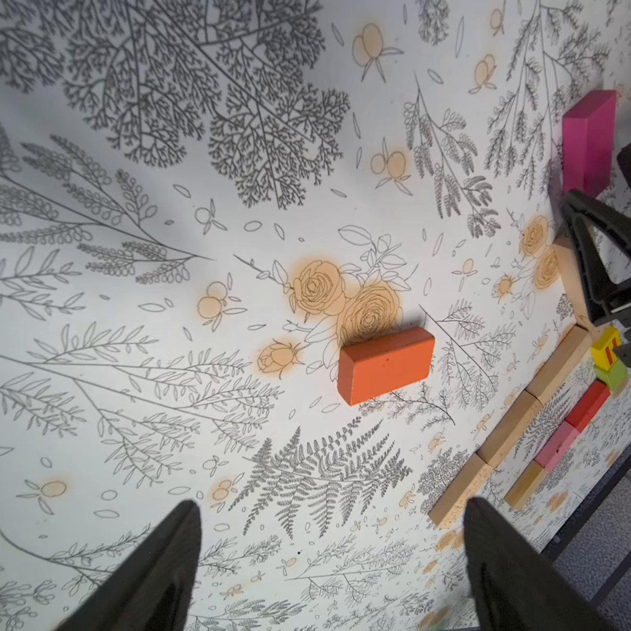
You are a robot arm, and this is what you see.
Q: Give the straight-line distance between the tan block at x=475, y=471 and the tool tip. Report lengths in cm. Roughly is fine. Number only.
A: 29
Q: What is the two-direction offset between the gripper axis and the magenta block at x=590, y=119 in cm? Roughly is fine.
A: right 15, up 9
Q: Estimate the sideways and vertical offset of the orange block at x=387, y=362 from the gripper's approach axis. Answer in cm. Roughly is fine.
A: right 3, down 3
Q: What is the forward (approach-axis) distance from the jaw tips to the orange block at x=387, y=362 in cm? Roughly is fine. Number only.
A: 11
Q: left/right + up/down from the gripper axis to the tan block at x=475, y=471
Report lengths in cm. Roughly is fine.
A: right 14, down 19
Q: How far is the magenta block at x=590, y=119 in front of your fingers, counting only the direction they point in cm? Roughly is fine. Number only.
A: 17
